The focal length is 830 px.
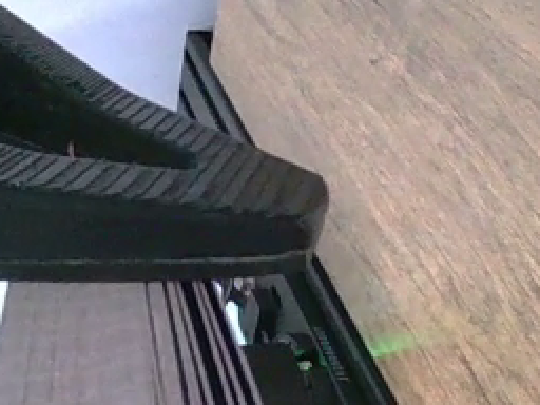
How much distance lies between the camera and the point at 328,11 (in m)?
0.370

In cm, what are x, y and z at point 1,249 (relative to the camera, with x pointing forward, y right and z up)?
(8.0, -2.6, -0.5)

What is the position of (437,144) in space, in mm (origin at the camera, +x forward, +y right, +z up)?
(289, 58, 19)

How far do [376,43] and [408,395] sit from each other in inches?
5.39

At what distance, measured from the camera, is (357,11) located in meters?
0.344

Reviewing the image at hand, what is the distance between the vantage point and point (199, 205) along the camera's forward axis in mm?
83

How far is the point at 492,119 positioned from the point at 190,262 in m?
0.195

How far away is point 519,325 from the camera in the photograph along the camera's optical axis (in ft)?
0.812

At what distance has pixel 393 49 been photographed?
1.038 ft

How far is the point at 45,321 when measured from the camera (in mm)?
74

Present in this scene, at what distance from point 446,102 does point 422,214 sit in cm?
4.1

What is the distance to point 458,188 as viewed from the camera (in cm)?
27.8

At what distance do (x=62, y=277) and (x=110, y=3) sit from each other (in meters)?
0.498

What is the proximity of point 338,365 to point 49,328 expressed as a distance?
0.294m

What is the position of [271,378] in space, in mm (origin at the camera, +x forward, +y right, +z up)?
(351, 0, -76)

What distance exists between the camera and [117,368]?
0.067 metres

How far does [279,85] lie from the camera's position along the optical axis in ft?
1.400

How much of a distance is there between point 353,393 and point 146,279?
0.900 ft
